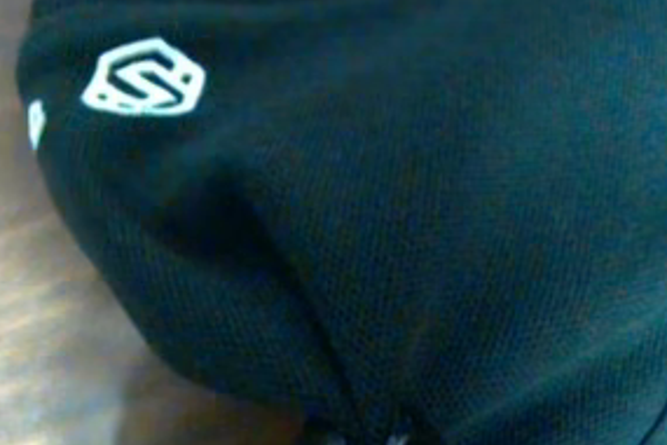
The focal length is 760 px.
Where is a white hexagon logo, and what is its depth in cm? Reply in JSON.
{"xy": [148, 80], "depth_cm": 13.5}
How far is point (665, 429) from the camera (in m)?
0.15
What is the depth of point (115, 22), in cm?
13.7
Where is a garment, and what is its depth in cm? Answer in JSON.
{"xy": [649, 211], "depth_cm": 13.9}
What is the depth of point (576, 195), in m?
0.14
